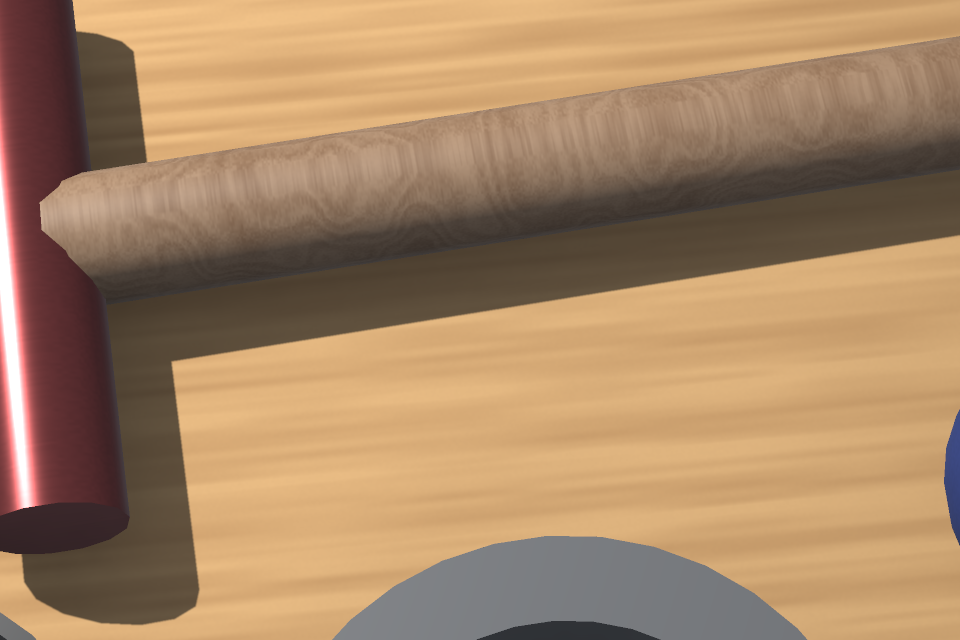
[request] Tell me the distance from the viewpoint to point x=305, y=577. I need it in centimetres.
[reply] About 39.8 centimeters.
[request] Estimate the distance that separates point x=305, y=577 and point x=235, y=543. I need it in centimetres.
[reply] About 1.4 centimeters.
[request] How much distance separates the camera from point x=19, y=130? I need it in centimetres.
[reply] About 40.4 centimeters.
